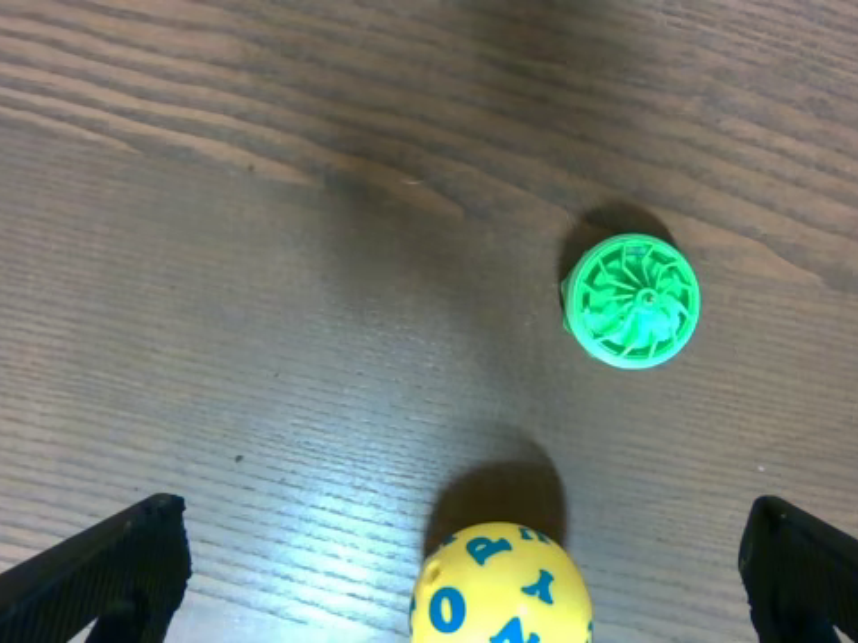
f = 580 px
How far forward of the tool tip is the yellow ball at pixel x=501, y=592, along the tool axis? approximately 6.0cm
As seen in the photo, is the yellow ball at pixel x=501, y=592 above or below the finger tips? below
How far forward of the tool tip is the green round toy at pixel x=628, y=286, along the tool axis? approximately 13.4cm
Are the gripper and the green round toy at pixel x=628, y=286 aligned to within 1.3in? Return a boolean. false
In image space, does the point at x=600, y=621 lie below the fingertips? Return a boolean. true
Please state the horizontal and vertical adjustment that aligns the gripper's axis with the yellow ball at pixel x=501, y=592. 1.5cm to the right and 8.9cm down
